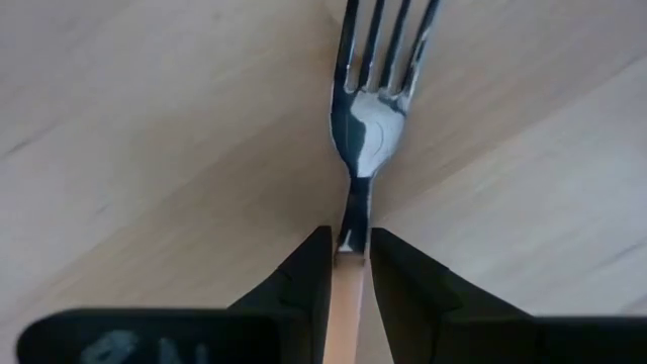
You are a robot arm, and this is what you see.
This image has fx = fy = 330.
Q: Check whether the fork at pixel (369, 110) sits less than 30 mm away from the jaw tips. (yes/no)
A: no
